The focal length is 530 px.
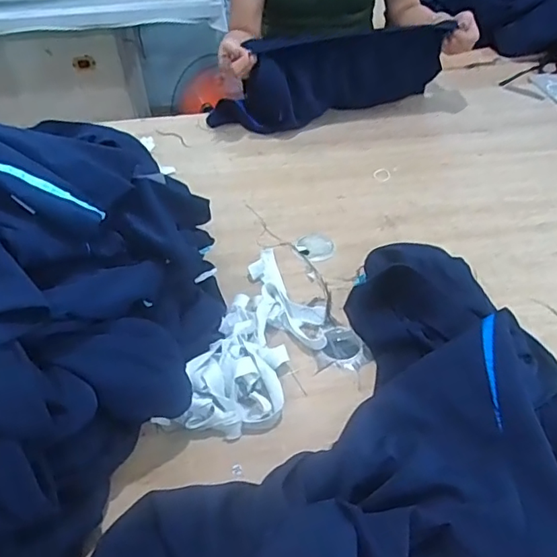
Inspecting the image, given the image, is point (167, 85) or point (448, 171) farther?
point (167, 85)

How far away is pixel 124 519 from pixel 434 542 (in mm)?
271

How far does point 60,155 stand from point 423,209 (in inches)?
22.41

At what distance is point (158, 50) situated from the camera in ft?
8.415

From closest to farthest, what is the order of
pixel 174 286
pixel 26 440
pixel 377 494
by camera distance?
pixel 26 440 < pixel 377 494 < pixel 174 286

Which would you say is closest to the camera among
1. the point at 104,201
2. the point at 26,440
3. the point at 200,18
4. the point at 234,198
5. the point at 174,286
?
the point at 26,440

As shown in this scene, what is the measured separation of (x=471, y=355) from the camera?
572 mm

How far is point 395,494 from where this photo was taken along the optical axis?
1.528 ft

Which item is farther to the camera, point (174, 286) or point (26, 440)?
point (174, 286)

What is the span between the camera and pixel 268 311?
0.707 meters

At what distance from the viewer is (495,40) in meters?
1.379

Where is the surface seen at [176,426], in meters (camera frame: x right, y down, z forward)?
(-0.115, 0.167, 0.605)

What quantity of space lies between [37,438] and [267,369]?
27.4cm

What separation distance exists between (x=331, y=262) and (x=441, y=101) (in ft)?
1.792

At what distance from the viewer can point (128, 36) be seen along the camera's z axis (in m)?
2.103

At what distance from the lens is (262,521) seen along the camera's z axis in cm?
44.2

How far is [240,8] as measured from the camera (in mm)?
1198

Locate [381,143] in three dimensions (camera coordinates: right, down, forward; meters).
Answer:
(0.198, -0.261, 1.035)

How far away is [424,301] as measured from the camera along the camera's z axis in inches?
25.79

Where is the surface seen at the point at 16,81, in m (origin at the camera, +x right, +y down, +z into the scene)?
(-0.941, -0.709, 1.921)

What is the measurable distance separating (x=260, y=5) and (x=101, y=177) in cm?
83.2

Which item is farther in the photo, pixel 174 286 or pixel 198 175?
pixel 198 175

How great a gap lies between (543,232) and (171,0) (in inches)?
56.83
